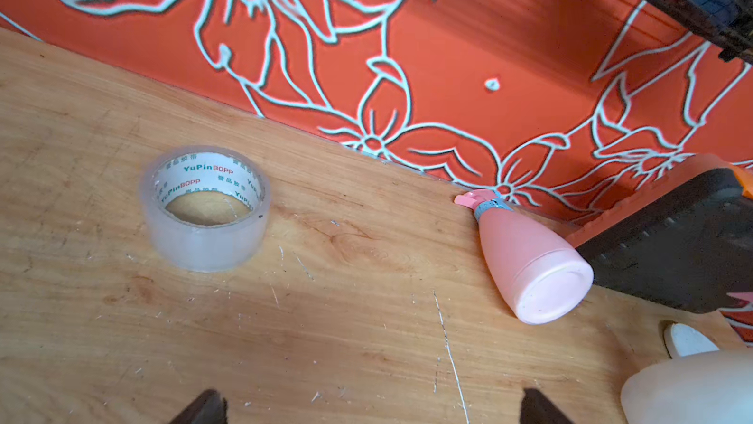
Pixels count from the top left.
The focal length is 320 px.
**From the camera's view, which side of the white tape roll, left or right, is nearer to the gripper?**
Right

**Suppose the cream-white bottle @ <709, 404> stays put and the white tape roll is blown away from it. Would the white tape roll drift to the right in the photo?**
No

**Which side of centre, left or right, is the only one the cream-white bottle @ <709, 404> is absent from?**
Left

